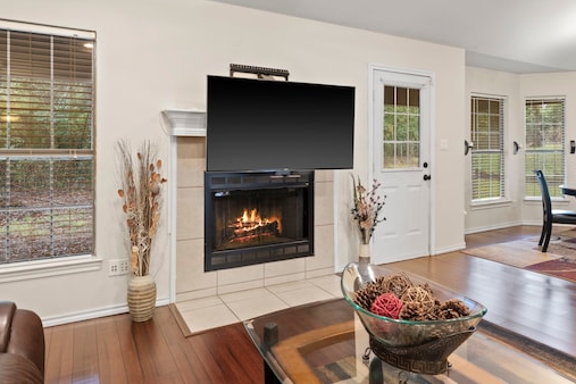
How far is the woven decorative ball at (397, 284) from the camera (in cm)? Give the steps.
Edge pixels: (381, 284), (412, 284)
True size ≈ 12.4 cm
Size in pixels = 412 − 381 = 31 px
Focal length ≈ 400 px
Depth = focal length × true size / size in pixels = 400 × 12.4 / 31 = 160.0 cm
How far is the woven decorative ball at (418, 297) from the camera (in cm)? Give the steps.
Edge pixels: (401, 297), (434, 297)
True size ≈ 12.2 cm
Size in pixels = 434 − 401 = 33 px
Depth = focal length × true size / size in pixels = 400 × 12.2 / 33 = 147.9 cm
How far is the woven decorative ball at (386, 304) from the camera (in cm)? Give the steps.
Edge pixels: (373, 301), (402, 309)
True size ≈ 10.8 cm
Size in pixels = √((402 − 373)² + (309 − 301)²) = 30 px
Depth = focal length × true size / size in pixels = 400 × 10.8 / 30 = 144.0 cm
